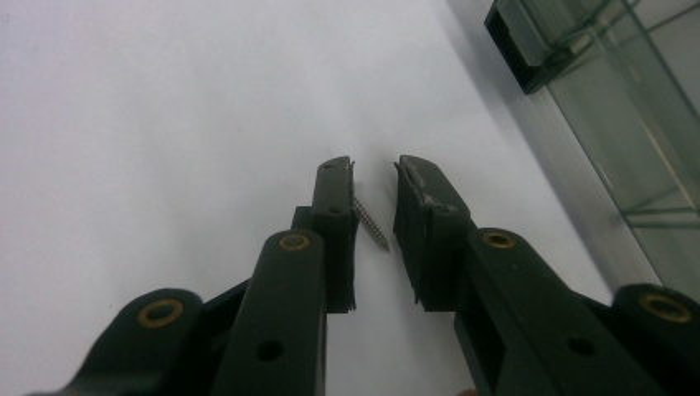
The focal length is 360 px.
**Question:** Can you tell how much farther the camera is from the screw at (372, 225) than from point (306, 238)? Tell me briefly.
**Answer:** About 3.8 cm.

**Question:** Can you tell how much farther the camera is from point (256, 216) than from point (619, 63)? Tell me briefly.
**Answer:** About 4.3 cm.

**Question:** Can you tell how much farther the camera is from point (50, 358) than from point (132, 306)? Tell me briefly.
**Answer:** About 6.4 cm.

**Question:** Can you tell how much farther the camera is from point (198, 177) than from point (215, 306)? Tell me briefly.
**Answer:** About 5.5 cm.

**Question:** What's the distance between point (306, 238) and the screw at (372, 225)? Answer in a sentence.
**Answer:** It's about 4.2 cm.

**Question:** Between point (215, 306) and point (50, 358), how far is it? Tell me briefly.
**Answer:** 10.5 cm

